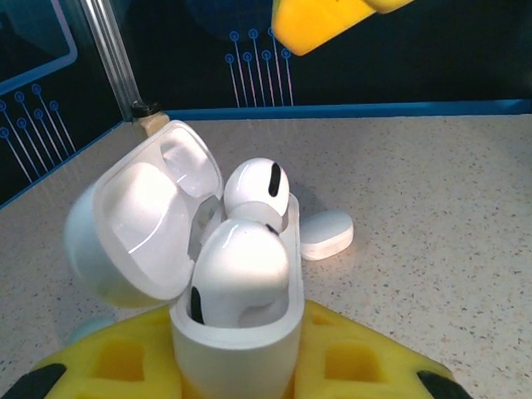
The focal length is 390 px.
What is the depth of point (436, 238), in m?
0.358
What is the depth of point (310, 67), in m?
0.676
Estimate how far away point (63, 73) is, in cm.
72.6
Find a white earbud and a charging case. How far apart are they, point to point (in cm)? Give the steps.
White earbud: at (240, 276), depth ≈ 5.6 cm
Charging case: at (137, 229), depth ≈ 6.1 cm
Offset across the image ≈ 1.7 cm
Depth offset = 6.1 − 5.6 = 0.5 cm
Distance = √(offset across the image² + depth offset²) = √(1.7² + 0.5²) = 1.8 cm
